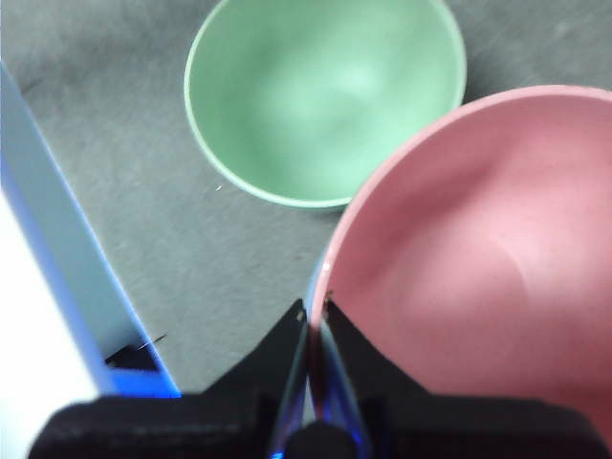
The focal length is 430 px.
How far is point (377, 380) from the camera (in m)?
0.085
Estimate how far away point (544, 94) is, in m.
0.123
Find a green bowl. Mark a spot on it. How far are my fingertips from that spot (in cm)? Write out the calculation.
Where the fingertips would meet: pixel (313, 311), depth ~ 13.4 cm
Green bowl: pixel (304, 91), depth ~ 29.6 cm
Forward = object depth - fingertip depth = 29.6 - 13.4 = 16.2 cm
Right of the fingertips ~ -0.6 cm
Down from the fingertips ~ -12.0 cm
Total distance = sqrt(forward**2 + right**2 + down**2) = sqrt(16.2**2 + (-0.6)**2 + (-12.0)**2) = 20.2 cm
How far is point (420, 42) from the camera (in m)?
0.249
